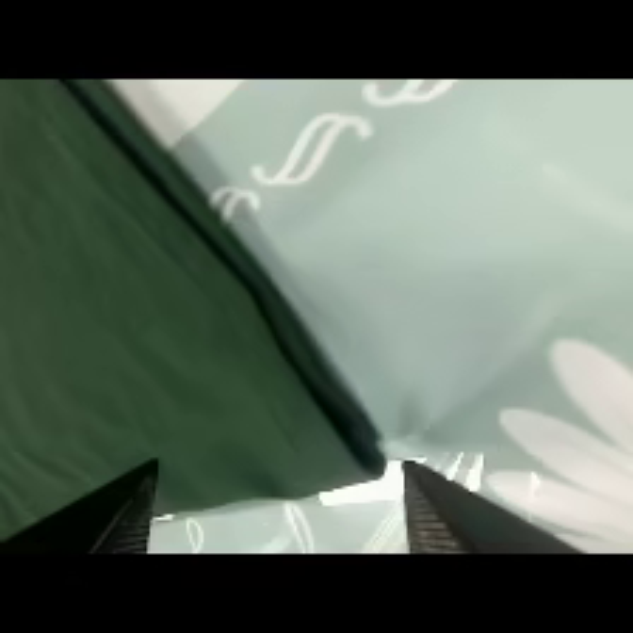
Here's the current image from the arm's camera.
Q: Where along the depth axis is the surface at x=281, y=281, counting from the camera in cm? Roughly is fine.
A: 17 cm
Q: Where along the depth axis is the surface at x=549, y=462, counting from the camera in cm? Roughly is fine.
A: 15 cm
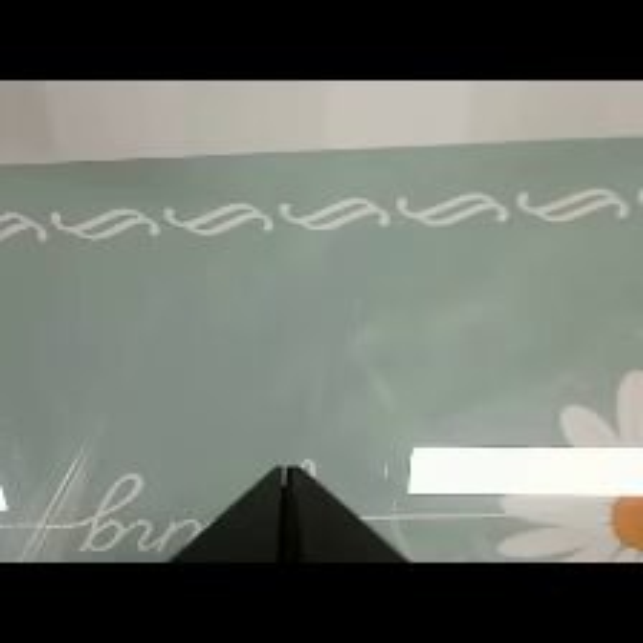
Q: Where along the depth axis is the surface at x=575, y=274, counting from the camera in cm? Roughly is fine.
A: 23 cm
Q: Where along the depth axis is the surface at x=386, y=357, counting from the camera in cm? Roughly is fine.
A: 25 cm
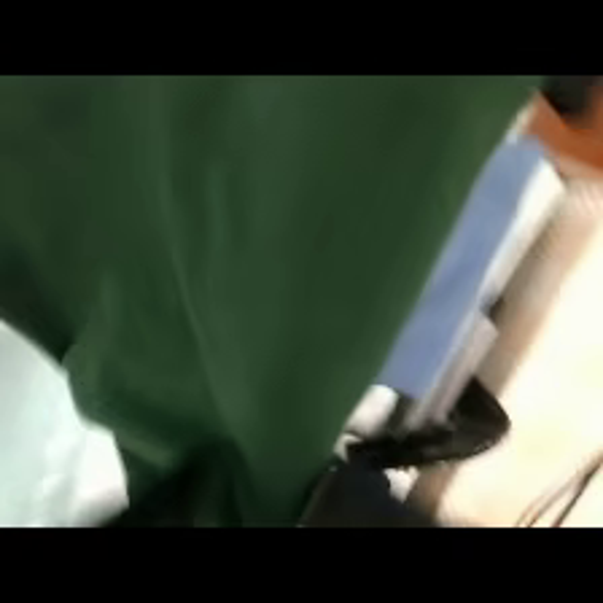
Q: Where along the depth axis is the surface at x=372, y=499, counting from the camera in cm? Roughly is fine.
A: 14 cm
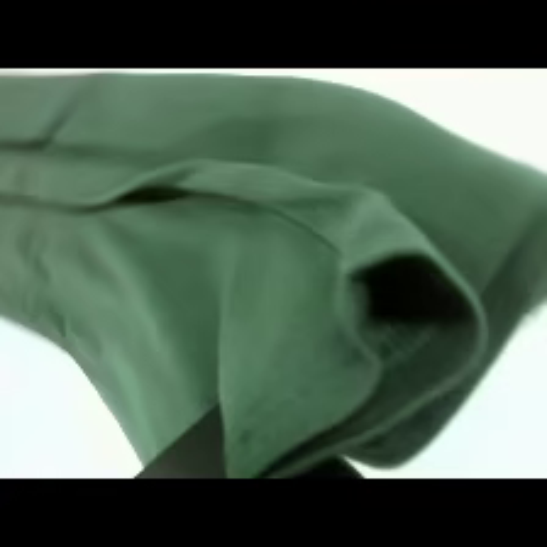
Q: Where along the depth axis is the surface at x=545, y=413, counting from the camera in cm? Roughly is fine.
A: 27 cm
